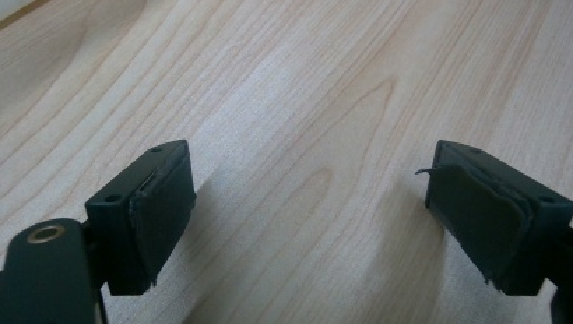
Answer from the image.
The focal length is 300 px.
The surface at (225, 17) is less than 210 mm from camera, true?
Yep
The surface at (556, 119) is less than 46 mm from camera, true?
Nope
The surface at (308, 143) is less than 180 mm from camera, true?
Yep
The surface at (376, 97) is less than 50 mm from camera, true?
Nope
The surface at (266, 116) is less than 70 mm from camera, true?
Nope
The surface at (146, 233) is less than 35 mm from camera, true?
Nope
